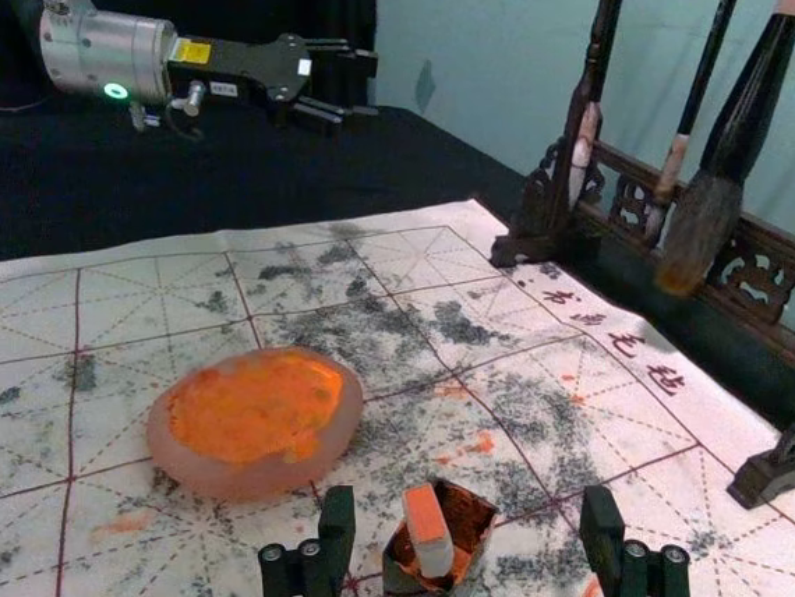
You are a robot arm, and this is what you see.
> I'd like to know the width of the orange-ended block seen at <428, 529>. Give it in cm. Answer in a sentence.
The orange-ended block seen at <428, 529> is approximately 1.1 cm in width.
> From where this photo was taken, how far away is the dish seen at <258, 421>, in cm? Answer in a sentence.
The z-distance from the camera to the dish seen at <258, 421> is 26.4 cm.
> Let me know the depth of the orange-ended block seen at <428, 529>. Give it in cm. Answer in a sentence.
The estimated depth of the orange-ended block seen at <428, 529> from the camera is 15.4 cm.
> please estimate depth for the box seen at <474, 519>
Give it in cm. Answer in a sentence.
The box seen at <474, 519> has a depth from the camera of 20.4 cm.
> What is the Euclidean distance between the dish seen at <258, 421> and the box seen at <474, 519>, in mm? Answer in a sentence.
Taking depth into account, the dish seen at <258, 421> and the box seen at <474, 519> are 120 mm apart.
